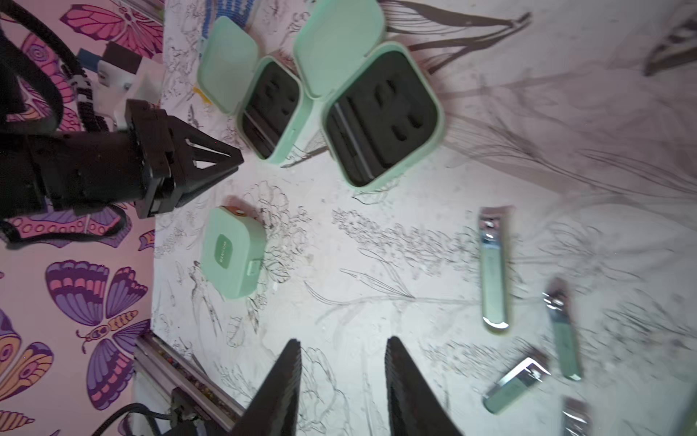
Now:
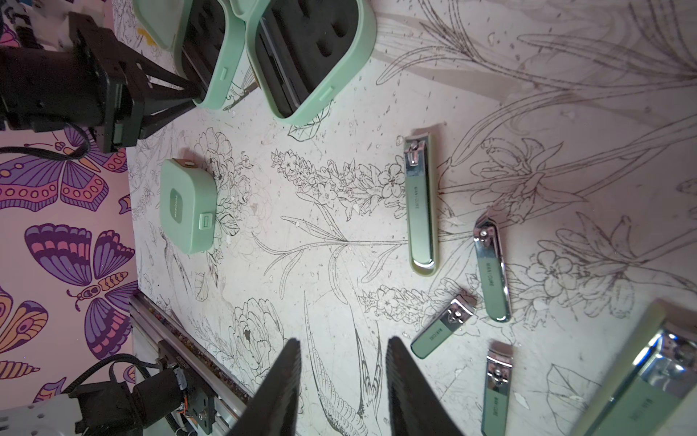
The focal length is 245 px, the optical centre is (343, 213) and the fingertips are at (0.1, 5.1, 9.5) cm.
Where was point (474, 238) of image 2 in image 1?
[548, 305]
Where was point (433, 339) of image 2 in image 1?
[507, 395]
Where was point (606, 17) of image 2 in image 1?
[646, 147]
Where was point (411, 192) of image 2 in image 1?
[486, 261]
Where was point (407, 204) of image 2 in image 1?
[481, 270]
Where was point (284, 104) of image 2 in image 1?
[355, 173]
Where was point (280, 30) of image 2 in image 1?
[354, 113]
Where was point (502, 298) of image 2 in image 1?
[575, 359]
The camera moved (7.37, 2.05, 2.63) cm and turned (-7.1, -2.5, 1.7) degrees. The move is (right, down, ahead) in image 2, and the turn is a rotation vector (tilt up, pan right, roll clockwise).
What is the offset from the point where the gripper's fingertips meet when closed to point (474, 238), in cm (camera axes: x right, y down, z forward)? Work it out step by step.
In image 1: (548, 305)
Lens distortion: small
Without the rotation = (548, 305) rotated by (7.1, 2.5, -1.7) degrees = (561, 268)
Disparity in x = 561 - 474 = 87 px
Pixels from centre = 561 - 343 = 218 px
Depth = (focal length * move right - pixels from centre * move ahead) / disparity = (245 * 7.37 - 218 * 2.63) / 87 = (1805.65 - 573.34) / 87 = 1232.31 / 87 = 14.2 cm
Right of the camera = (x - centre x) * depth / focal length = (474 - 343) * 14.2 / 245 = 7.6 cm
Down from the camera = (y - centre y) * depth / focal length = (238 - 213) * 14.2 / 245 = 1.4 cm
Offset = (right, down, depth) - fingertips = (7.6, 1.4, 14.2) - (0.1, 5.1, 9.5) = (7.5, -3.7, 4.7) cm
Is that point where the fingertips would close? no
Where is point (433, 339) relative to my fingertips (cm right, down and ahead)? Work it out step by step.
In image 1: (507, 395)
Lens distortion: small
Without the rotation = (507, 395) rotated by (7.1, 2.5, -1.7) degrees = (514, 351)
Disparity in x = 514 - 433 = 81 px
Pixels from centre = 514 - 343 = 171 px
Depth = (focal length * move right - pixels from centre * move ahead) / disparity = (245 * 7.37 - 171 * 2.63) / 81 = (1805.65 - 449.73) / 81 = 1355.92 / 81 = 16.7 cm
Right of the camera ~ 6.2 cm
Down from the camera ~ 8.1 cm
Offset = (right, down, depth) - fingertips = (6.2, 8.1, 16.7) - (0.1, 5.1, 9.5) = (6.1, 3.0, 7.2) cm
Is that point where the fingertips would close? no
